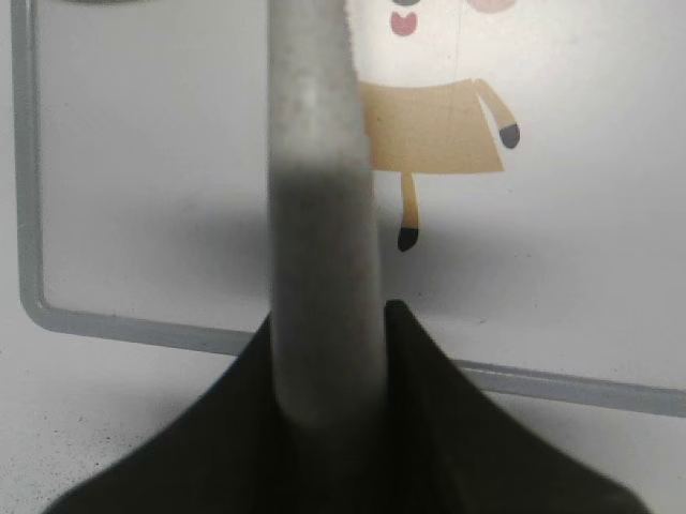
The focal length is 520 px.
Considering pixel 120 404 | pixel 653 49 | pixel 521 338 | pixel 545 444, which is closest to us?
pixel 545 444

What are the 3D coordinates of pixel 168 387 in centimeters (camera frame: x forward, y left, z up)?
(17.5, 5.8, -5.0)

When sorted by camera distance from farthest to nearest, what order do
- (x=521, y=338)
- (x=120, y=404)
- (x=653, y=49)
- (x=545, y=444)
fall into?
(x=120, y=404)
(x=521, y=338)
(x=653, y=49)
(x=545, y=444)

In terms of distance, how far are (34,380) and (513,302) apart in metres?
0.161

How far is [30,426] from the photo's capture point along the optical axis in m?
0.188

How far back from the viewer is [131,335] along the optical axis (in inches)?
6.60

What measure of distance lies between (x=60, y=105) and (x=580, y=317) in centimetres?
16.0

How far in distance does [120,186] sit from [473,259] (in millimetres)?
105

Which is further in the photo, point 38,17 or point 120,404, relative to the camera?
point 120,404

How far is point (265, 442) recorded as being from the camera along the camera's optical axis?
7.4 cm

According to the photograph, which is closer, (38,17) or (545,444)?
(545,444)

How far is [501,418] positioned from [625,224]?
8.3 centimetres

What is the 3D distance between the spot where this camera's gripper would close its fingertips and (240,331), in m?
0.051

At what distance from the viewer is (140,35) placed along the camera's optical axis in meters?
0.147

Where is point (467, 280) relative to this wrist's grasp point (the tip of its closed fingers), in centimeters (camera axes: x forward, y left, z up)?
(2.4, -3.5, 1.4)

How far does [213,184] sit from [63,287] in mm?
62

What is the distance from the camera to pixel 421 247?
5.74 inches

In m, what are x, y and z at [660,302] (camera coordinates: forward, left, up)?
(0.139, -0.082, -0.017)

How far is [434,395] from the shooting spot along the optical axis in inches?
3.21

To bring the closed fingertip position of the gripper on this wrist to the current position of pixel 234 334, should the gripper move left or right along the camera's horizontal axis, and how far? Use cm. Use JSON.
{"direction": "left", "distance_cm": 3.3}

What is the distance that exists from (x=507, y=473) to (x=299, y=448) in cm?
3.1

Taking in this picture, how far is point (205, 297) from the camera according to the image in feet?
0.526

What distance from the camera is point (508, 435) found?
71mm

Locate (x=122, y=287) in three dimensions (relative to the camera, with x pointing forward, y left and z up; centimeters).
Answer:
(16.5, 6.9, -1.6)

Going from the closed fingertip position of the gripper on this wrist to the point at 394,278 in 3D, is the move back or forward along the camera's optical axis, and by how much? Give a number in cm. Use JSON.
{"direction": "forward", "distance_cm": 2.8}

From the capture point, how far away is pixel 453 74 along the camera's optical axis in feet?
0.442
